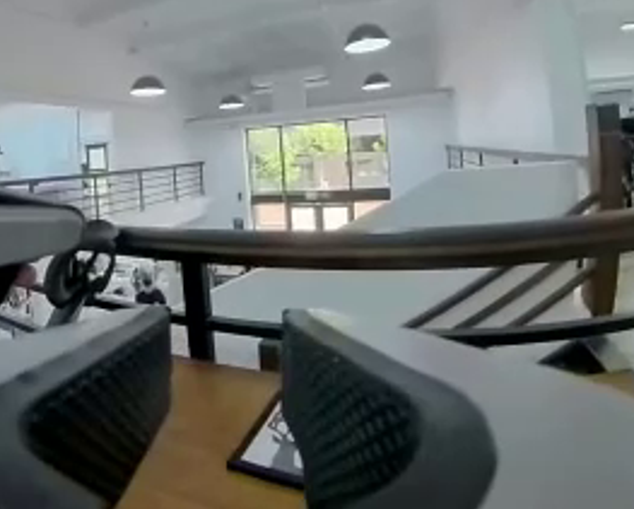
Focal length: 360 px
**What is the distance between the camera and the surface at [20, 42]? (Unit: metres) Round it. Number only.**
3.3

**How far is the surface at [357, 165] from where the picture was taken? (Unit: metres) Round it. Number only.**
6.1

**Work out which of the surface at [256, 211] and the surface at [526, 191] is closer to the camera.**
surface at [526, 191]

**Could you check which is nearer to the camera, the surface at [420, 150] or the surface at [63, 240]?**
surface at [63, 240]

